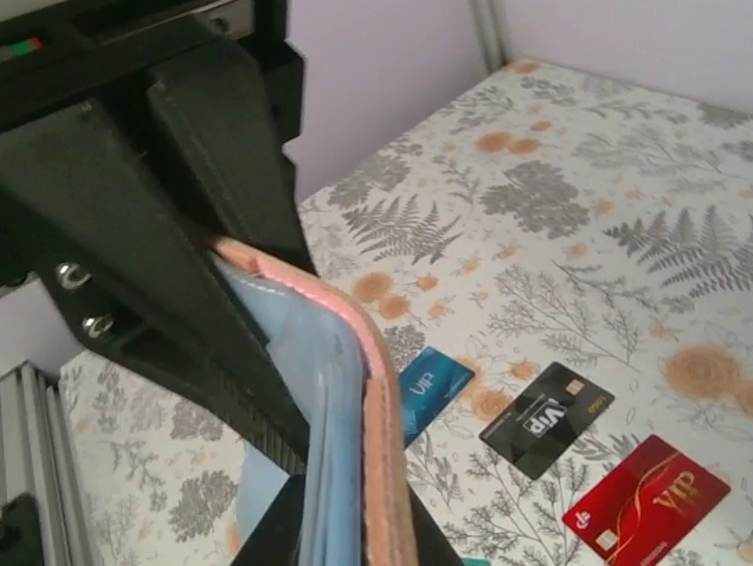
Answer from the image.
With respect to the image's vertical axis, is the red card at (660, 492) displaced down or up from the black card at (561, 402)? Down.
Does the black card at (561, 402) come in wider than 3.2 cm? Yep.
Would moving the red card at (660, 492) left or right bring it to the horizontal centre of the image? Left.
